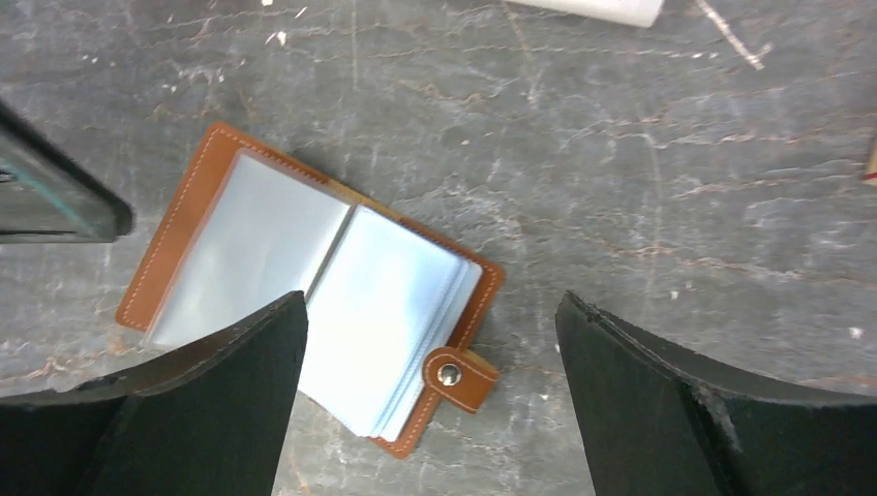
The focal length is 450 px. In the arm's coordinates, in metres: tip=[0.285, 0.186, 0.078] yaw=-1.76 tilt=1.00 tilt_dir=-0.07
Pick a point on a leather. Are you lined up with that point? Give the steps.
Leather: at (466, 393)
Going straight down, the gripper lands at: (456, 297)
Error right in the picture ~ 0.006 m
Error up in the picture ~ -0.041 m
Picture right, in the arm's axes = (cos(yaw), sin(yaw)) = (cos(-1.76), sin(-1.76)) = (-0.188, -0.982)
Picture up, in the arm's axes = (-sin(yaw), cos(yaw)) = (0.982, -0.188)
Move = error right * picture right + error up * picture up = 0.006 * (-0.188, -0.982) + (-0.041) * (0.982, -0.188) = (-0.041, 0.002) m
Target = tip + move = (0.285, 0.186) + (-0.041, 0.002) = (0.244, 0.188) m
Length of the move = sqrt((-0.041)**2 + 0.002**2) = 0.041 m
Lined up (within 0.02 m)? 0.041 >= 0.02, so no
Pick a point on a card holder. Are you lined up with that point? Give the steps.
Card holder: at (227, 142)
Going straight down, the gripper lands at: (456, 297)
Error right in the picture ~ -0.100 m
Error up in the picture ~ 0.070 m
Picture right, in the arm's axes = (cos(yaw), sin(yaw)) = (cos(-1.76), sin(-1.76)) = (-0.188, -0.982)
Picture up, in the arm's axes = (-sin(yaw), cos(yaw)) = (0.982, -0.188)
Move = error right * picture right + error up * picture up = -0.100 * (-0.188, -0.982) + 0.070 * (0.982, -0.188) = (0.088, 0.085) m
Target = tip + move = (0.285, 0.186) + (0.088, 0.085) = (0.373, 0.271) m
Length of the move = sqrt(0.088**2 + 0.085**2) = 0.122 m
Lined up (within 0.02 m)? 0.122 >= 0.02, so no
